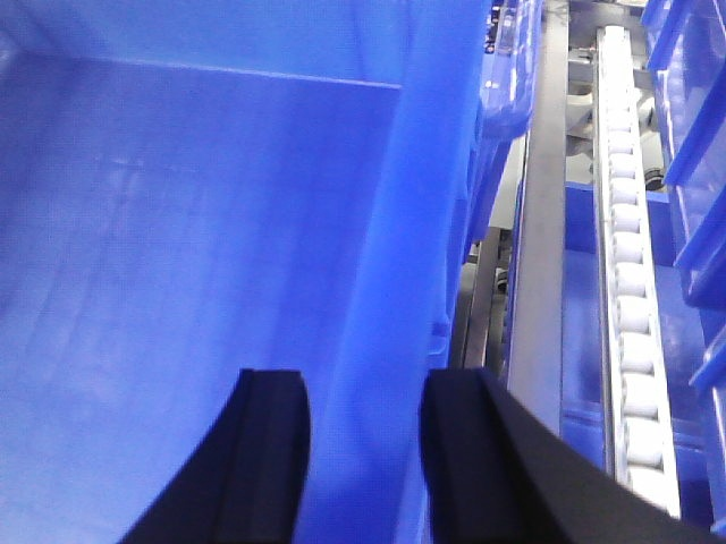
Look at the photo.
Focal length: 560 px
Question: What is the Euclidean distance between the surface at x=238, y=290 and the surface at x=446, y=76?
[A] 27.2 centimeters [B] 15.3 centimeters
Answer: B

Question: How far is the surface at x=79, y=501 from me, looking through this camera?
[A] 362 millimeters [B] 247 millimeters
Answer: B

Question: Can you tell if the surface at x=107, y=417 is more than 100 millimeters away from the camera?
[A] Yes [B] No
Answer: A

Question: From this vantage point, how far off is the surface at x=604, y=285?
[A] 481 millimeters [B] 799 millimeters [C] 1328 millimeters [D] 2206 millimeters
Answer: A

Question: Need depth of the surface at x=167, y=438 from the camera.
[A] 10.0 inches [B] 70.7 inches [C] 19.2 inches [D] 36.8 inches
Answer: A

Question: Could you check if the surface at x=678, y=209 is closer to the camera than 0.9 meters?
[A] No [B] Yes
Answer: B

